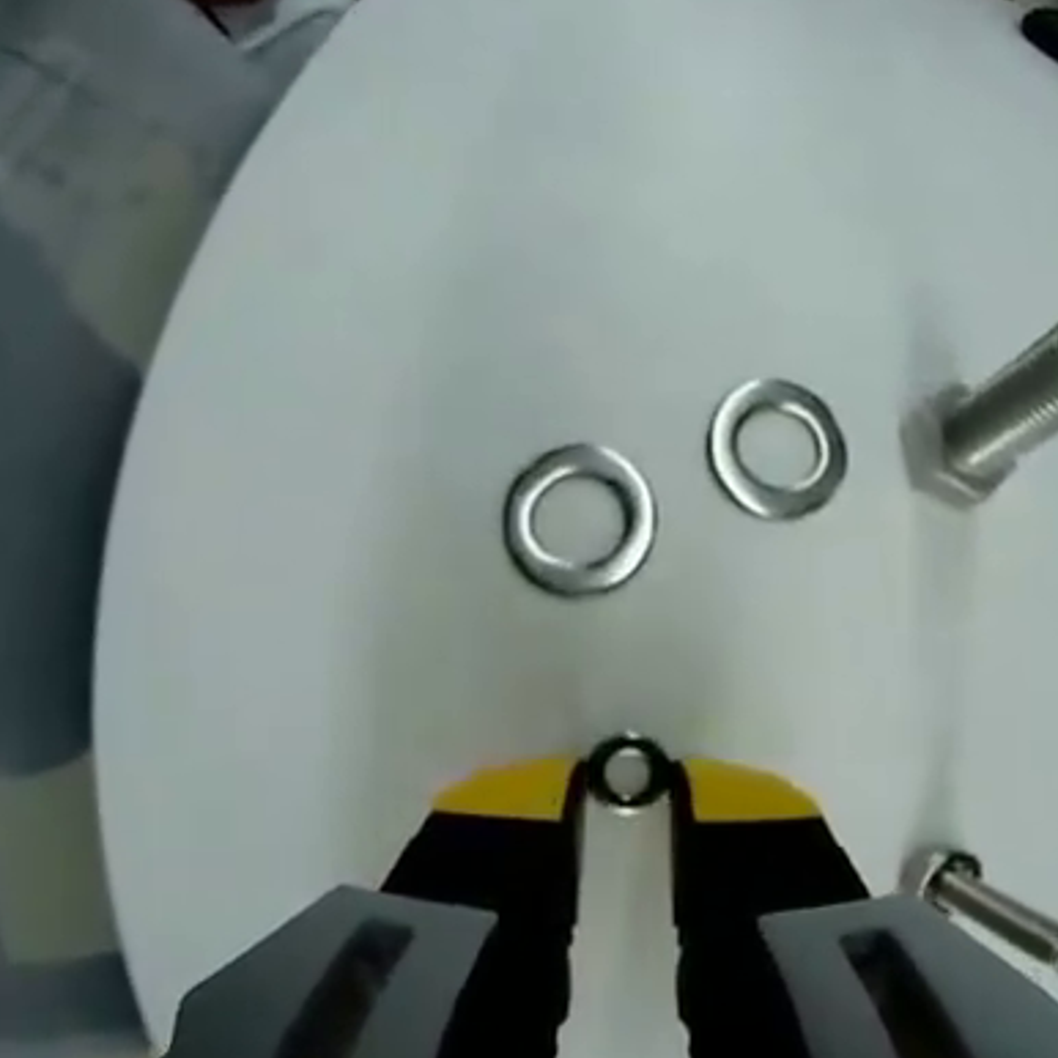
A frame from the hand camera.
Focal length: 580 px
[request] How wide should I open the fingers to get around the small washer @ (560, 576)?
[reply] I'd say 3.4 cm.
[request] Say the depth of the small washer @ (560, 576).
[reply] Somewhere near 12.8 cm.
